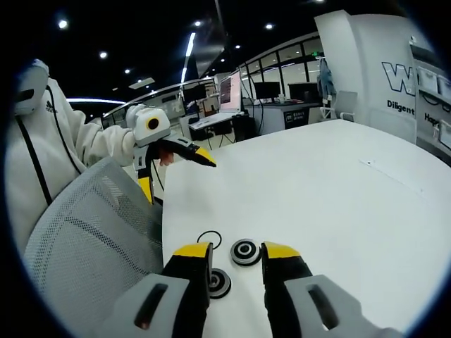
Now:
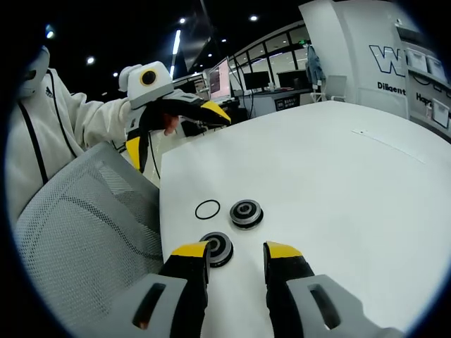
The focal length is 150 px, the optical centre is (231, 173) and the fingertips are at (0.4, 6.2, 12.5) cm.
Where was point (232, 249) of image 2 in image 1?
[231, 285]
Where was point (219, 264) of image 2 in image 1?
[218, 296]
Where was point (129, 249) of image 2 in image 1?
[133, 270]
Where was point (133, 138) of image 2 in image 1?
[143, 177]
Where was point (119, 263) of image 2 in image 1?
[123, 284]
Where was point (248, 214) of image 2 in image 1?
[248, 255]
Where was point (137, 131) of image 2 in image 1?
[145, 170]
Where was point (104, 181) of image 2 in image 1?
[109, 197]
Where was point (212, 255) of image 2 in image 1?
[212, 290]
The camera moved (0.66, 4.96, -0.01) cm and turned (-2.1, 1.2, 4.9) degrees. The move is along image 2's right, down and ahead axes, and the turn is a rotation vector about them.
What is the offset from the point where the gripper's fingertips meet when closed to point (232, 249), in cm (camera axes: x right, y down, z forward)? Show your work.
In image 1: (231, 285)
Lens distortion: too large to triangulate
Depth by eye ≈ 16.0 cm
Right of the camera ≈ 0.1 cm
Down from the camera ≈ 9.0 cm
From the fingertips = (right, down, depth) - fingertips = (0.1, 9.0, 16.0) - (0.4, 6.2, 12.5) = (-0.3, 2.8, 3.5) cm
Is that point where the fingertips would close? no
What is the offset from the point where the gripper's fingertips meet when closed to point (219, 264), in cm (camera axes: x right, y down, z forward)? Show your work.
In image 1: (218, 296)
Lens distortion: too large to triangulate
Depth by eye ≈ 14.4 cm
Right of the camera ≈ -1.4 cm
Down from the camera ≈ 10.2 cm
From the fingertips = (right, down, depth) - fingertips = (-1.4, 10.2, 14.4) - (0.4, 6.2, 12.5) = (-1.8, 4.0, 1.9) cm
Is that point where the fingertips would close? no
